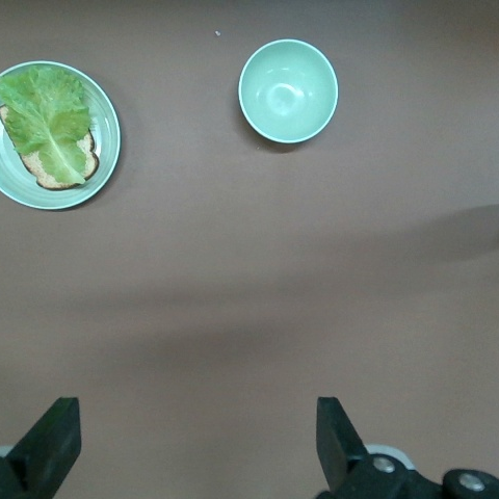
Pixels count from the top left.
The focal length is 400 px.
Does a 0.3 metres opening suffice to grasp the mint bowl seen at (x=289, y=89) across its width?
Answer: yes
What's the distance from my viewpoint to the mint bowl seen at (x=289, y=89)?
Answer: 57.3 centimetres
